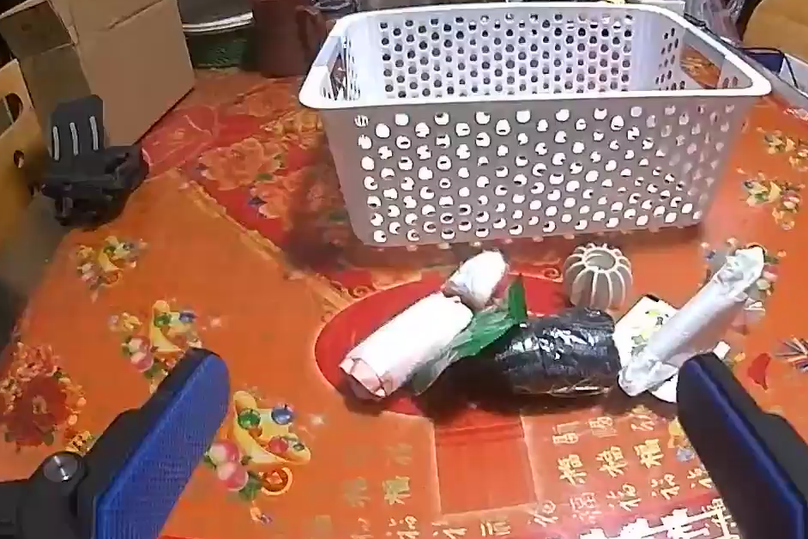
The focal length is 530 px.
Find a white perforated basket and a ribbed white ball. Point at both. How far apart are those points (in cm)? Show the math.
White perforated basket: pixel (536, 140), depth ~ 30.3 cm
Ribbed white ball: pixel (598, 275), depth ~ 29.9 cm
Difference across the image ~ 8.6 cm
Depth difference = 30.3 - 29.9 = 0.4 cm
Distance = sqrt(difference across the image**2 + depth difference**2) = sqrt(8.6**2 + 0.4**2) = 8.6 cm
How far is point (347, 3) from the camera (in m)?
0.681
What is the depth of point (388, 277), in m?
0.353
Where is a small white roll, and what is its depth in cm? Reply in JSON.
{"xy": [480, 279], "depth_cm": 31.6}
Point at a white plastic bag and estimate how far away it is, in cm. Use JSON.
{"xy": [703, 316], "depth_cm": 24.0}
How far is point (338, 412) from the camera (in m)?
0.266
